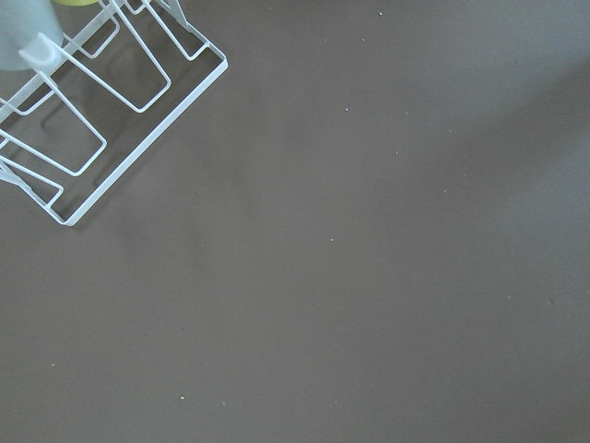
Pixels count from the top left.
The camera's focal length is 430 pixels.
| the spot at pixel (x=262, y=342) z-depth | 15.7 inches |
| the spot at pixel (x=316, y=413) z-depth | 15.4 inches |
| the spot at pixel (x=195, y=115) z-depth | 16.9 inches |
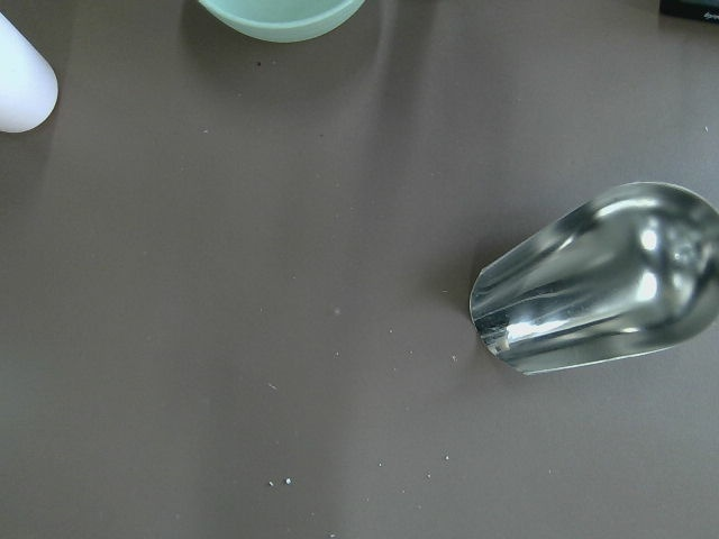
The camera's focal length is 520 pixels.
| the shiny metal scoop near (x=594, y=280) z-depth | 12.3 inches |
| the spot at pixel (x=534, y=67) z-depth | 13.7 inches |
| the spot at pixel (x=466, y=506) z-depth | 13.0 inches |
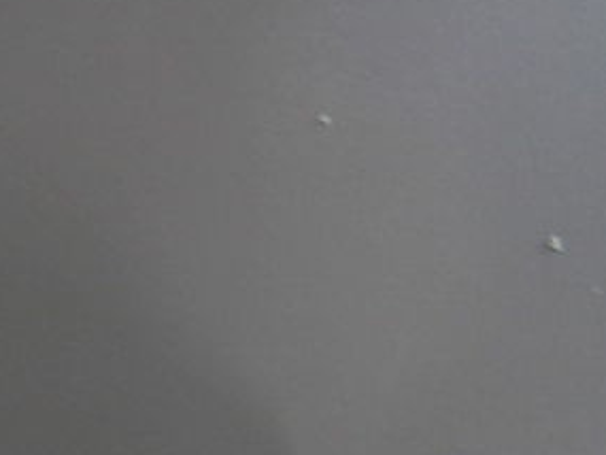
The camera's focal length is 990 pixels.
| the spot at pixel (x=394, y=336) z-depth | 11.2 inches |
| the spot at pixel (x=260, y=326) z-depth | 10.8 inches |
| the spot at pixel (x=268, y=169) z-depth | 11.2 inches |
